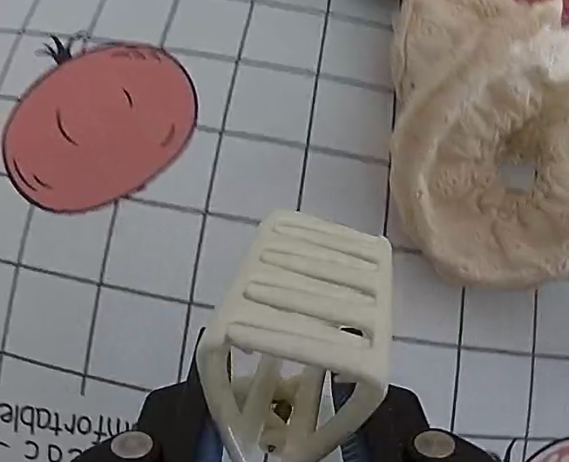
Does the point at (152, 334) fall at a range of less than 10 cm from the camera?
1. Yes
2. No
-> 2. No
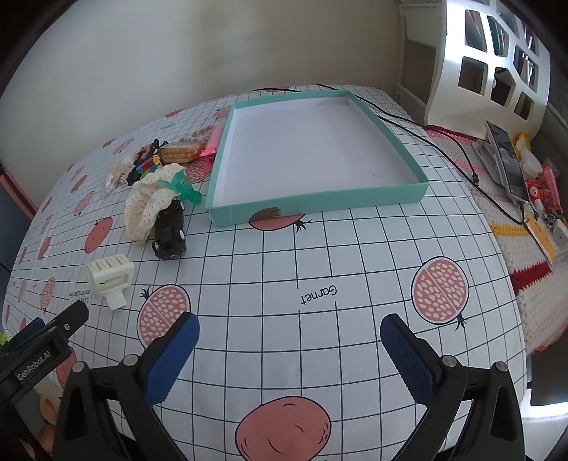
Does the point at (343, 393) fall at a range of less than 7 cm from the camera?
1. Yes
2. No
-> 2. No
